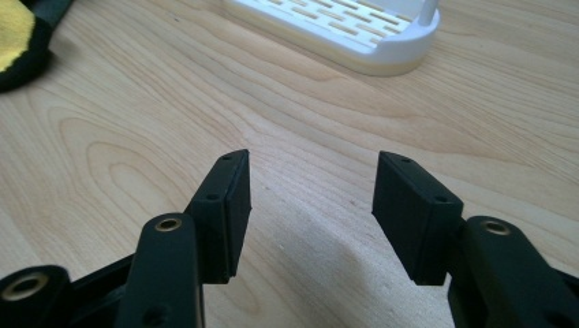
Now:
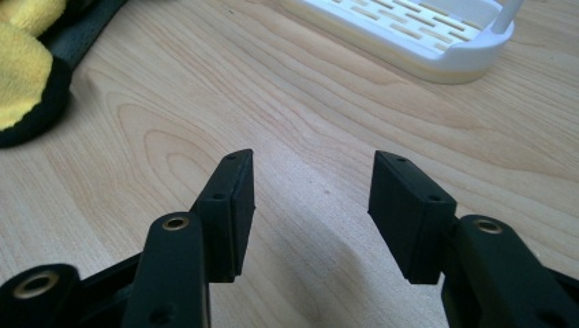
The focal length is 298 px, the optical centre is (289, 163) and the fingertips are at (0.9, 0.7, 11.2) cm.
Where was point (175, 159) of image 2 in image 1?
[118, 169]
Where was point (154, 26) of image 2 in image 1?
[98, 38]
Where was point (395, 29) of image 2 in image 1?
[333, 27]
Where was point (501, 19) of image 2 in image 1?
[426, 12]
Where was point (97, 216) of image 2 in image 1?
[36, 232]
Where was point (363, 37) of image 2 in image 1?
[303, 37]
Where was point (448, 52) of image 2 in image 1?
[380, 46]
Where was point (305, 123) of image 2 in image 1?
[247, 124]
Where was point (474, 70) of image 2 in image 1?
[409, 61]
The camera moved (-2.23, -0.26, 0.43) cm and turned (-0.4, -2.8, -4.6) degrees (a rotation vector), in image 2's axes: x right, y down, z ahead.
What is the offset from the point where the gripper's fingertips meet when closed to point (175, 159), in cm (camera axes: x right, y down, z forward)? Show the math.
Match in image 1: (118, 169)
Lens distortion: small
Without the rotation = (118, 169) rotated by (0.4, 2.8, 4.6) degrees = (137, 154)
Parallax in x = 137 − 175 = -38 px
Pixels from centre = 137 − 289 = -152 px
Depth = (focal length × move right − pixels from centre × move ahead) / parallax = (298 × (-2.23) − (-152) × 0.43) / (-38) = (-664.54 − (-65.36)) / (-38) = -599.18 / (-38) = 15.8 cm
Right of the camera = (x − centre x) × depth / focal length = (175 − 289) × 15.8 / 298 = -6.0 cm
Down from the camera = (y − centre y) × depth / focal length = (159 − 163) × 15.8 / 298 = -0.2 cm
Offset = (right, down, depth) − fingertips = (-6.0, -0.2, 15.8) − (0.9, 0.7, 11.2) = (-6.9, -0.9, 4.6) cm
Is that point where the fingertips would close? no
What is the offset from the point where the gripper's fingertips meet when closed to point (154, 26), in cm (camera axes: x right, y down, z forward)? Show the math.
Match in image 1: (98, 38)
Lens distortion: small, but the parallax is too slight for a reliable depth
Estimated depth ≈ 21.8 cm
Right of the camera = (x − centre x) × depth / focal length = (154 − 289) × 21.8 / 298 = -9.9 cm
Down from the camera = (y − centre y) × depth / focal length = (26 − 163) × 21.8 / 298 = -10.0 cm
Offset = (right, down, depth) − fingertips = (-9.9, -10.0, 21.8) − (0.9, 0.7, 11.2) = (-10.8, -10.7, 10.6) cm
Is that point where the fingertips would close? no
